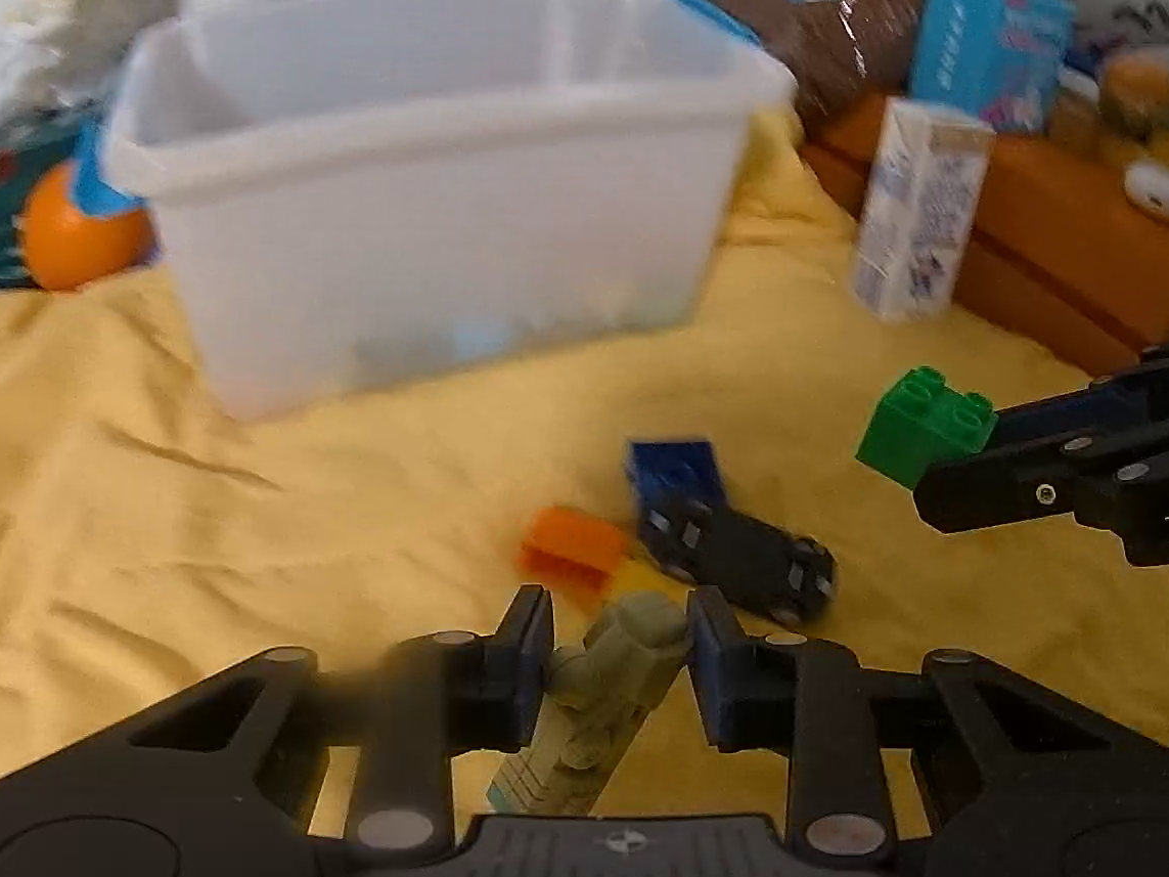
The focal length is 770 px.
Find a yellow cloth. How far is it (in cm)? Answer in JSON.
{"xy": [58, 538], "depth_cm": 23.2}
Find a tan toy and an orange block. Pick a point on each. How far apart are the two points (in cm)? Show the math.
Tan toy: pixel (604, 687), depth: about 12.8 cm
Orange block: pixel (570, 553), depth: about 24.4 cm
Offset across the image: about 1.4 cm
Depth offset = 24.4 - 12.8 = 11.6 cm
Total distance = sqrt(offset across the image^2 + depth offset^2) = sqrt(1.4^2 + 11.6^2) = 11.7 cm
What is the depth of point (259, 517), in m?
0.256
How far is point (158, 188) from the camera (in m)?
0.202
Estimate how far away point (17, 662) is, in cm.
18.7
